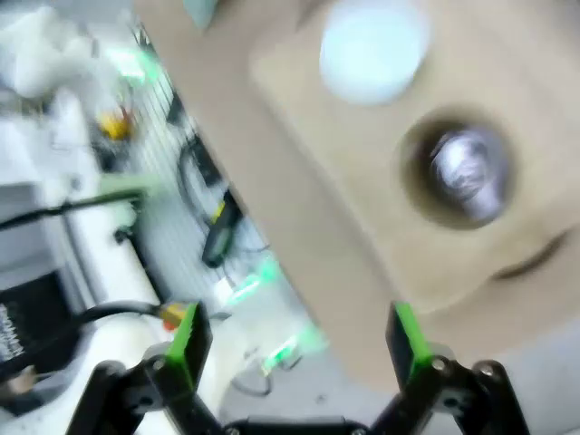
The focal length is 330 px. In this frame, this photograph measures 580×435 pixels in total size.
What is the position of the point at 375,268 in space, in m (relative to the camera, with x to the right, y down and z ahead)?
(0.105, 0.055, 0.410)

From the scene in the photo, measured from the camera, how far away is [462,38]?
0.957 feet

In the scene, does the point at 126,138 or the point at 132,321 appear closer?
the point at 132,321

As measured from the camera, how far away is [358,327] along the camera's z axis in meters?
0.44

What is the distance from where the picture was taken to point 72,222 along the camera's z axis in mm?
1073

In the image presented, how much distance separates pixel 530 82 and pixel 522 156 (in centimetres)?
8.2

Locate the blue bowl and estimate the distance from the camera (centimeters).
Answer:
[372,50], 30.0 centimeters

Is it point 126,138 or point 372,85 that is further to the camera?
point 126,138

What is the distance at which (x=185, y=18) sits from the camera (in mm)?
501

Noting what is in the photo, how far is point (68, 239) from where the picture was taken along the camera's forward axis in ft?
3.70

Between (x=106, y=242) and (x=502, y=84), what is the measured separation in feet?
3.60

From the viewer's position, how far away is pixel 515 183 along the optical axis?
0.965 ft

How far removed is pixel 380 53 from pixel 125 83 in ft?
2.49

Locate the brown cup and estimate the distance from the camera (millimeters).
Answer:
[459, 172], 327 millimeters

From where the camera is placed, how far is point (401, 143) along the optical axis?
0.35 meters

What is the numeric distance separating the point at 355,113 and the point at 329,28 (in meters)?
0.12

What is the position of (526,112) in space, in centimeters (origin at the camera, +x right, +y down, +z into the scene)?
(24.6, -11.9, 27.3)

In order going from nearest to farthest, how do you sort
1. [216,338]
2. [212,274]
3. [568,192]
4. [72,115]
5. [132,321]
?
[568,192] < [132,321] < [216,338] < [212,274] < [72,115]

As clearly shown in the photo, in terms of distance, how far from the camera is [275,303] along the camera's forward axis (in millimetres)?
642
